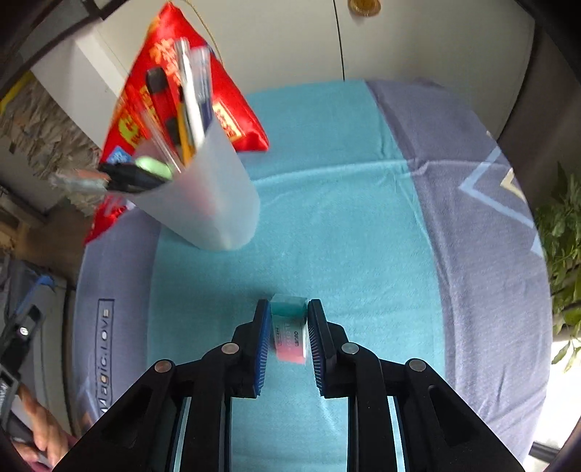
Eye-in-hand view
farther from camera (the point at (133, 298) vs the point at (184, 96)) ... The point at (133, 298)
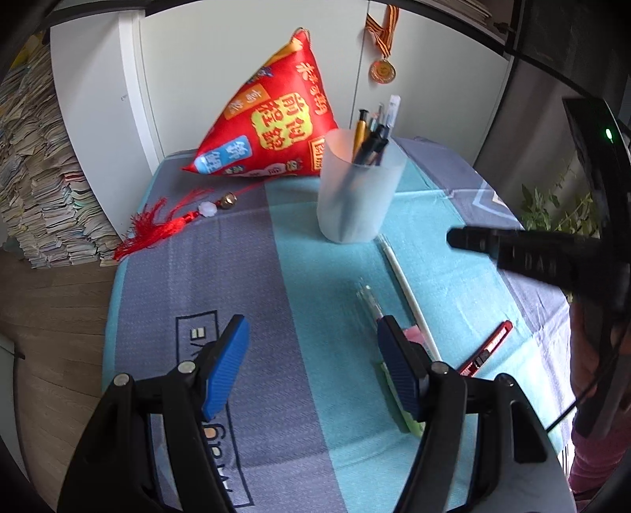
farther from camera (the point at (300, 109) vs the point at (510, 243)) ... The point at (300, 109)
